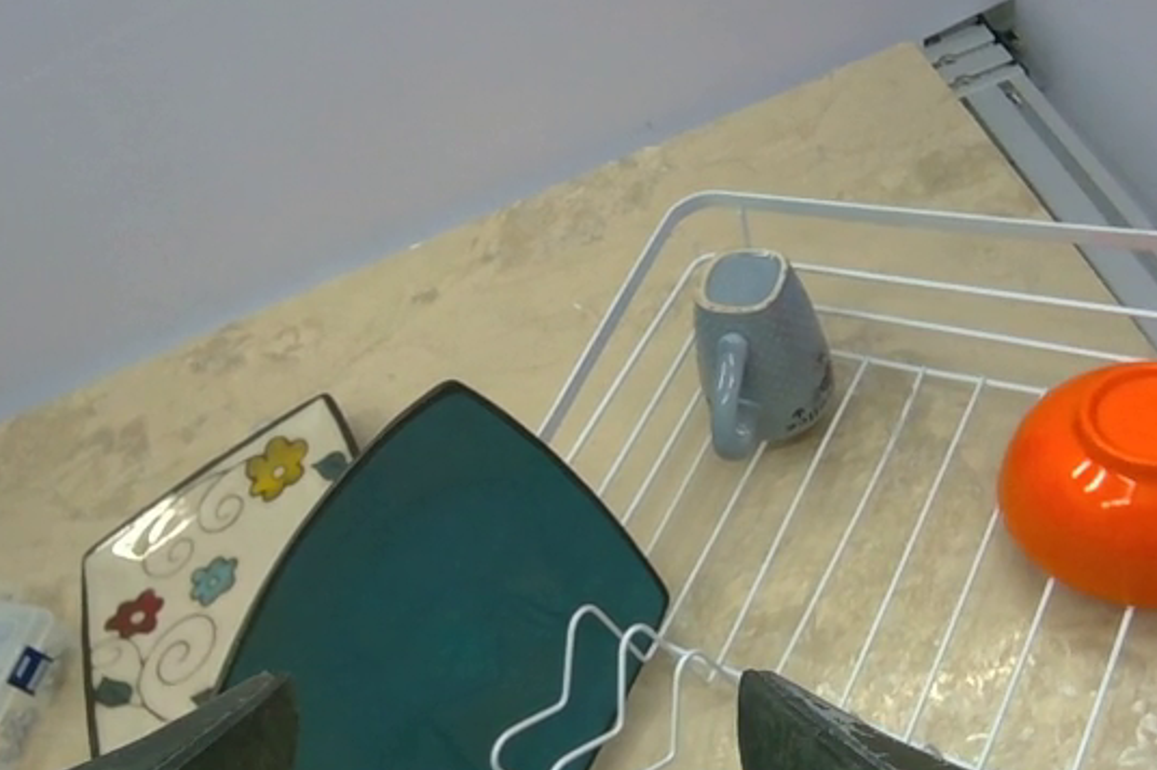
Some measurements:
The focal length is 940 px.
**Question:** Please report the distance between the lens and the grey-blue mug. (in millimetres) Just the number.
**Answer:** 450

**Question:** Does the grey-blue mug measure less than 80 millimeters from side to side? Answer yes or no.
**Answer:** Yes.

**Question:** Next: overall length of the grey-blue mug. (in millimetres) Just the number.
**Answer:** 101

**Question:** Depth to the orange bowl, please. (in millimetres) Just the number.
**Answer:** 357

